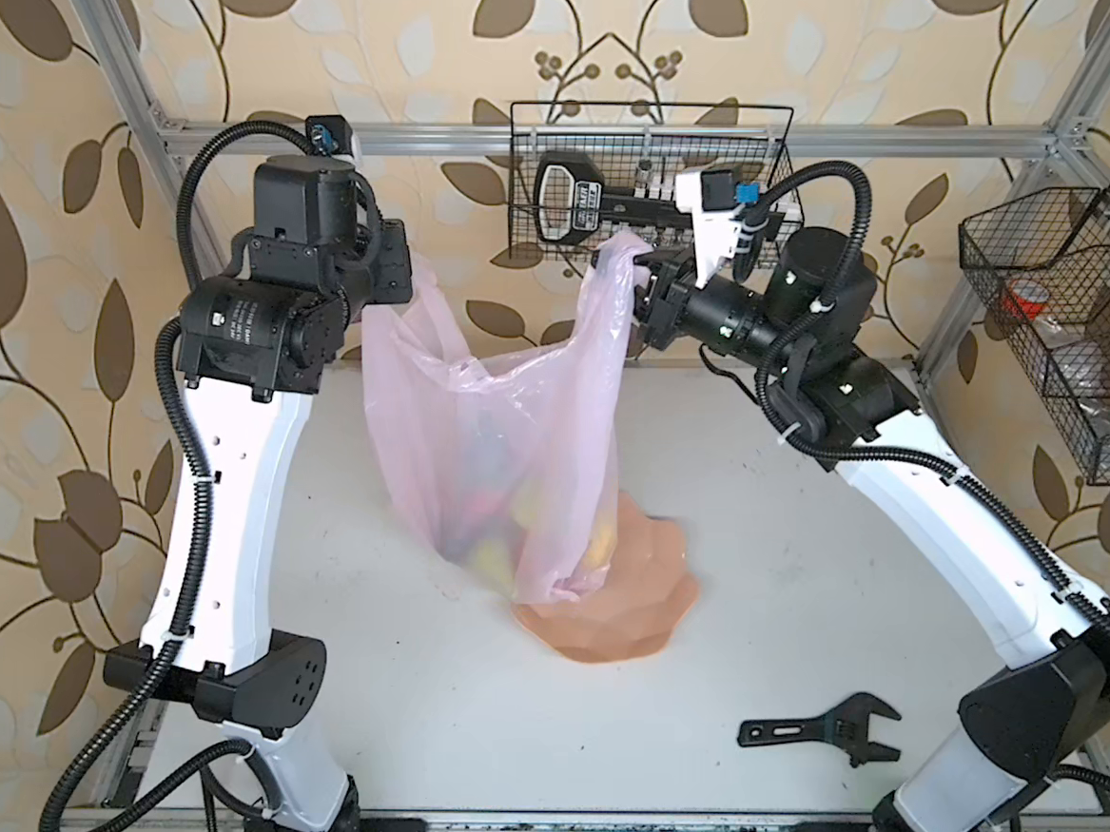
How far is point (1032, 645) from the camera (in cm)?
44.3
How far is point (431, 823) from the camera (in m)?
0.793
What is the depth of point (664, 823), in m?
0.783
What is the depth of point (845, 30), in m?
0.844
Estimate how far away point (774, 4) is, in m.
0.816
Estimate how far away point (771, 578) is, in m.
0.965
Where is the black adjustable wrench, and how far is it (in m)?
(847, 722), 0.834 m
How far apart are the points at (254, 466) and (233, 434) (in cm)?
2.3
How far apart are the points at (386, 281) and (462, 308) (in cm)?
59.6
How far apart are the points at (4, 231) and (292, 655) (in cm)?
57.1
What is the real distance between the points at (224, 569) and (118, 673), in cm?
9.6
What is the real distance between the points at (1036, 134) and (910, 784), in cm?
83.5
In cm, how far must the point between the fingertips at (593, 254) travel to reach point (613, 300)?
5.3
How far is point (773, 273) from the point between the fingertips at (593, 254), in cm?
17.2
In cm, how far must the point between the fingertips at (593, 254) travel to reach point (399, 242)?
17.3
